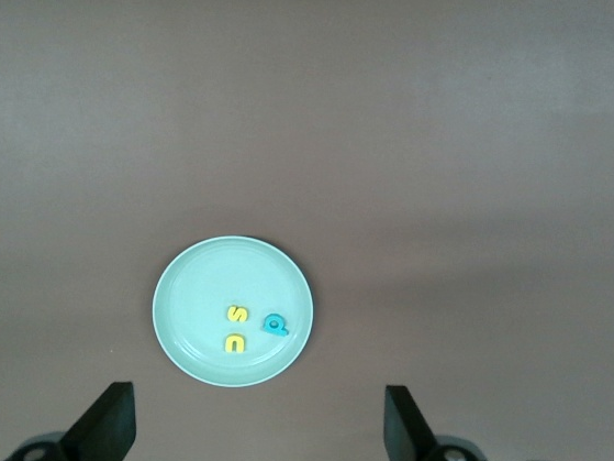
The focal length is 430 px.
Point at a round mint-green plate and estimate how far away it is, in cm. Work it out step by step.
Location: (221, 273)
Endpoints: (153, 311), (312, 311)
Size in pixels = 312 - 153 = 159 px
Physical size ≈ 19.7 cm
Depth = focal length × physical size / size in pixels = 430 × 19.7 / 159 = 53.3 cm
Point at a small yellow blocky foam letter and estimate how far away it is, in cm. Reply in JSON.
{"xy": [234, 342], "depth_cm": 55.4}
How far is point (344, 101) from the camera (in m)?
0.51
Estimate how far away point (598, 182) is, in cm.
54.0
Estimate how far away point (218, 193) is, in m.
0.52
